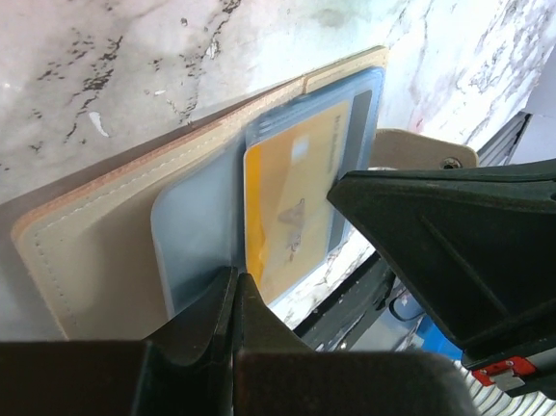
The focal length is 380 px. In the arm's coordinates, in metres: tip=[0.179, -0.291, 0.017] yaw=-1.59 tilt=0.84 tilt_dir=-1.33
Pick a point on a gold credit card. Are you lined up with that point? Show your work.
Gold credit card: at (291, 168)
Spot straight below the gripper: (223, 275)
Gap right in the image ~ 0.027 m
Gap up in the image ~ 0.042 m
Image right, in the arm's axes = (cos(yaw), sin(yaw)) = (cos(-1.59), sin(-1.59)) = (-0.019, -1.000)
Image up, in the arm's axes = (-sin(yaw), cos(yaw)) = (1.000, -0.019)
Move = gap right * image right + gap up * image up = 0.027 * (-0.019, -1.000) + 0.042 * (1.000, -0.019) = (0.041, -0.028) m
New position = tip + move = (0.179, -0.291) + (0.041, -0.028) = (0.220, -0.319) m
Distance to move = sqrt(0.041**2 + (-0.028)**2) = 0.050 m
Lined up (within 0.02 m)? 0.050 >= 0.02, so no
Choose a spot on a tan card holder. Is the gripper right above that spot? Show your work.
Tan card holder: at (84, 245)
Spot straight below the gripper: (223, 275)
Gap right in the image ~ -0.049 m
Gap up in the image ~ 0.051 m
Image right, in the arm's axes = (cos(yaw), sin(yaw)) = (cos(-1.59), sin(-1.59)) = (-0.019, -1.000)
Image up, in the arm's axes = (-sin(yaw), cos(yaw)) = (1.000, -0.019)
Move = gap right * image right + gap up * image up = -0.049 * (-0.019, -1.000) + 0.051 * (1.000, -0.019) = (0.052, 0.048) m
New position = tip + move = (0.179, -0.291) + (0.052, 0.048) = (0.231, -0.243) m
Distance to move = sqrt(0.052**2 + 0.048**2) = 0.071 m
Lined up (within 0.02 m)? 0.071 >= 0.02, so no
